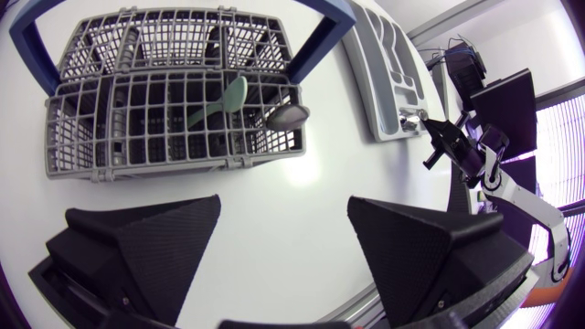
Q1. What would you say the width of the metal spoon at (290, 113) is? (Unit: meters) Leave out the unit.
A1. 0.020

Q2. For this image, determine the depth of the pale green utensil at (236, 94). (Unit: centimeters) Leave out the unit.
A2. 13.7

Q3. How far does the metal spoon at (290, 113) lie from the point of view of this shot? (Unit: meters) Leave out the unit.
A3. 0.151

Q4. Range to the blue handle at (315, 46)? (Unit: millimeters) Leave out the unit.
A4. 140

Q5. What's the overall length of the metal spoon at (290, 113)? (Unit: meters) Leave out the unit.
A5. 0.031

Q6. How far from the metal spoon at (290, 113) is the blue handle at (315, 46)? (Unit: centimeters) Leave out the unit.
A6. 5.6

